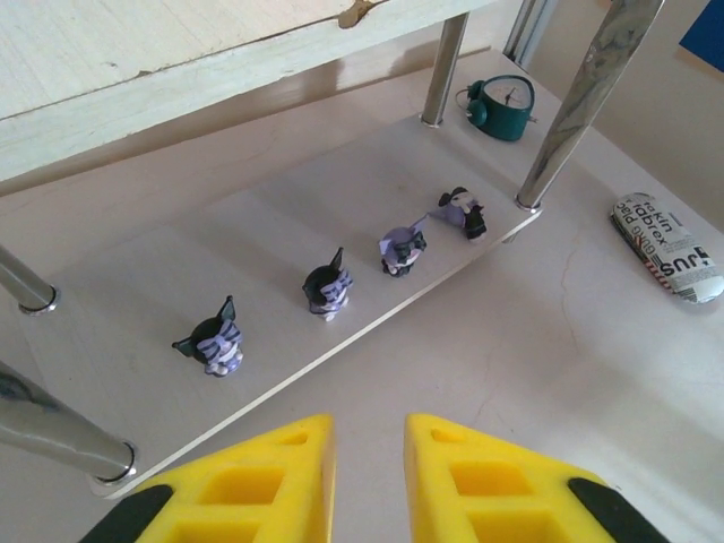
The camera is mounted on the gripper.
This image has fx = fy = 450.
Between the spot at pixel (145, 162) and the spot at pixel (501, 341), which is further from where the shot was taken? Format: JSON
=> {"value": "spot at pixel (145, 162)"}
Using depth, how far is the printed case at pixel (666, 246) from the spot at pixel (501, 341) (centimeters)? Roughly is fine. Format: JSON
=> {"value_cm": 25}
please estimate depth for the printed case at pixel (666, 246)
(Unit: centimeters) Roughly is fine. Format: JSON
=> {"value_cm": 53}
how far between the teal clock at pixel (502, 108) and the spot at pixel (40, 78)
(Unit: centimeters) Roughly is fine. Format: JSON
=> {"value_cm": 60}
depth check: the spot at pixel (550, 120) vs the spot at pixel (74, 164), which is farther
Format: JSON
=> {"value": "spot at pixel (550, 120)"}
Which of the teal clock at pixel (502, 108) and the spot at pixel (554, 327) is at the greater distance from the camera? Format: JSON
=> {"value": "teal clock at pixel (502, 108)"}
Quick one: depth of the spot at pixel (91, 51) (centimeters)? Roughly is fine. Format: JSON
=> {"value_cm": 12}
